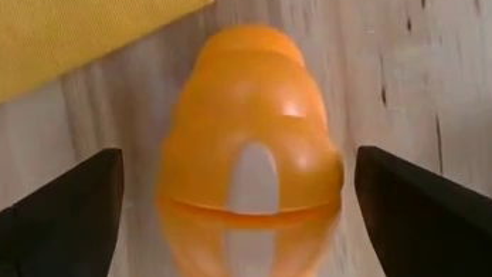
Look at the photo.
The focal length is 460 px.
<question>How far off is the orange toy produce at (251, 179) from the hand's fingertips? Use centimeters. Answer in JSON.</question>
<answer>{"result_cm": 1.7}</answer>
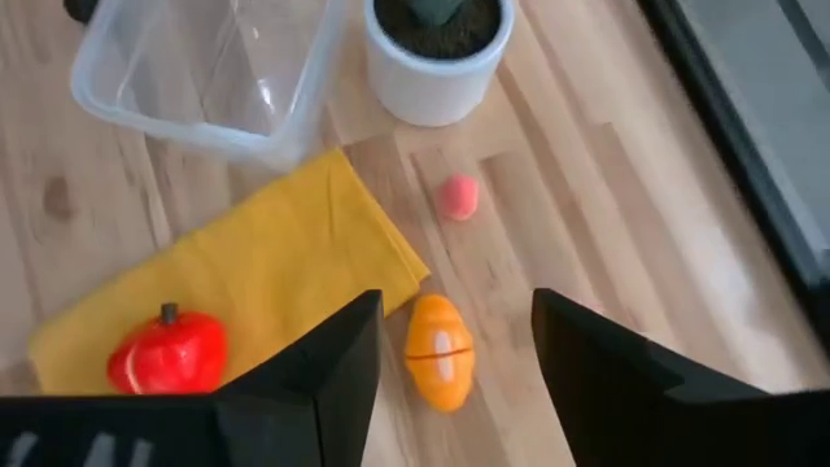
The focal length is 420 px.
<question>How far off is the orange toy produce at (438, 339) from the hand's fingertips? Use centimeters. Answer in JSON.</question>
<answer>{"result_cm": 15.8}</answer>
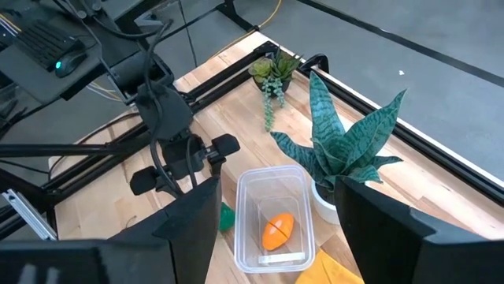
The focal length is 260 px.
<question>How far off is the yellow cloth at (326, 272) from the hand's fingertips? Use centimeters. Answer in JSON.</question>
<answer>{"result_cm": 37.1}</answer>
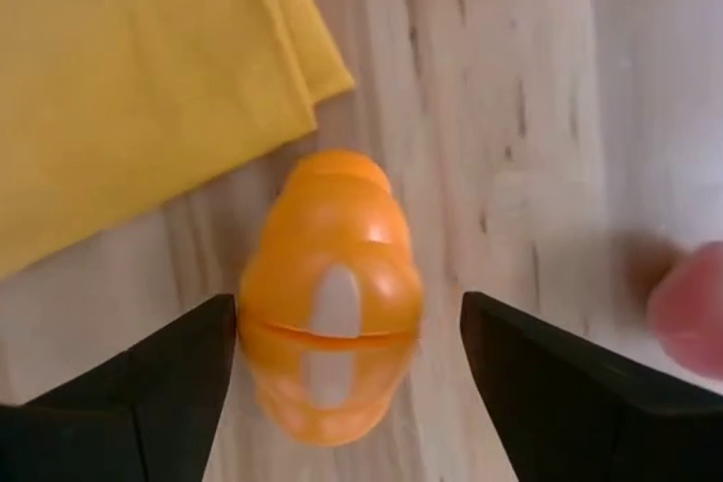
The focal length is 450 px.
<question>How far off is the orange toy produce at (332, 287) from the hand's fingertips? Use centimeters. Answer in JSON.</question>
<answer>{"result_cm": 2.2}</answer>
